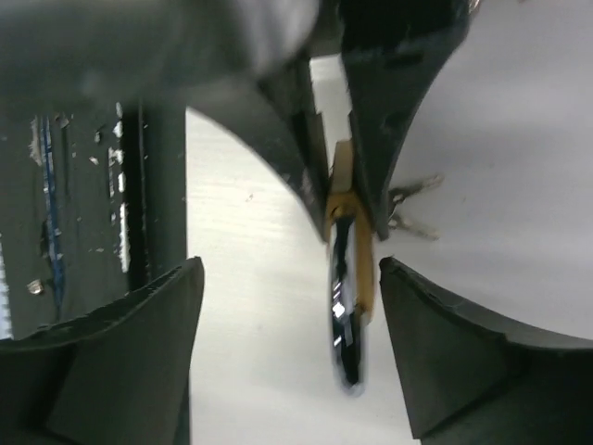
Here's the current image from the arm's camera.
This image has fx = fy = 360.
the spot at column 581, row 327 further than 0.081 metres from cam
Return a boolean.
True
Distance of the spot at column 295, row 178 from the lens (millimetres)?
121 millimetres.
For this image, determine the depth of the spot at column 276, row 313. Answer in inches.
8.9 inches.
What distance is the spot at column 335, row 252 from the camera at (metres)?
0.113 metres.
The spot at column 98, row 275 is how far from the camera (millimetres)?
255 millimetres.
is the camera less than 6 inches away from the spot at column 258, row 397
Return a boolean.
False
